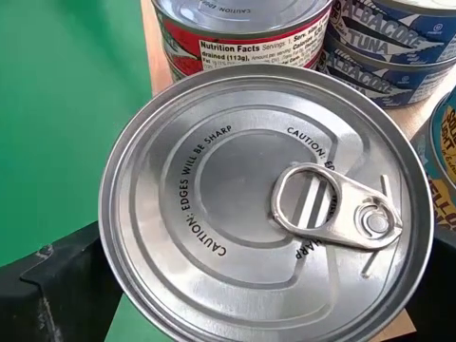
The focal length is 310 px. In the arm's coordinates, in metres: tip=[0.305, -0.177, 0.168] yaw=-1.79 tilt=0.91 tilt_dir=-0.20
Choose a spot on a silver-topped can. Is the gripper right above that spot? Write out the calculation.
Silver-topped can: at (264, 199)
Spot straight below the gripper: (264, 223)
Gap right in the image ~ -0.001 m
Gap up in the image ~ -0.001 m
Image right, in the arm's axes = (cos(yaw), sin(yaw)) = (cos(-1.79), sin(-1.79)) = (-0.217, -0.976)
Image up, in the arm's axes = (-sin(yaw), cos(yaw)) = (0.976, -0.217)
Move = gap right * image right + gap up * image up = -0.001 * (-0.217, -0.976) + (-0.001) * (0.976, -0.217) = (-0.001, 0.001) m
Target = tip + move = (0.305, -0.177) + (-0.001, 0.001) = (0.304, -0.176) m
Distance to move = sqrt((-0.001)**2 + 0.001**2) = 0.001 m
Lined up (within 0.02 m)? 0.001 < 0.02, so yes
